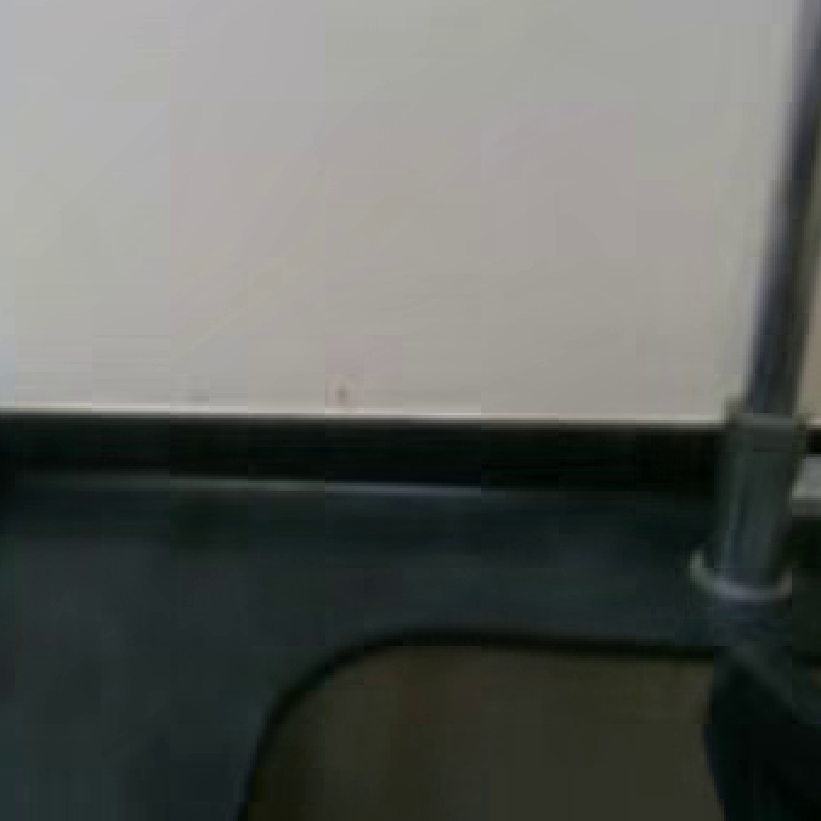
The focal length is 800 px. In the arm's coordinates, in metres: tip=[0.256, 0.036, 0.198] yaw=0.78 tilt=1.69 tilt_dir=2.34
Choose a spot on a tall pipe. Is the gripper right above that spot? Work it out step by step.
Tall pipe: pixel (788, 263)
Going straight down, the gripper lands: below the image
Gap right in the image ≈ 0.205 m
Gap up in the image ≈ 0.283 m
Image right, in the arm's axes = (cos(yaw), sin(yaw)) = (cos(0.78), sin(0.78)) = (0.711, 0.703)
Image up, in the arm's axes = (-sin(yaw), cos(yaw)) = (-0.703, 0.711)
Move = gap right · image right + gap up · image up = 0.205 · (0.711, 0.703) + 0.283 · (-0.703, 0.711) = (-0.053, 0.345) m
Target = tip + move = (0.256, 0.036) + (-0.053, 0.345) = (0.203, 0.381) m
Length of the move = √((-0.053)² + 0.345²) = 0.349 m
Lined up (within 0.02 m)? 0.349 ≥ 0.02, so no
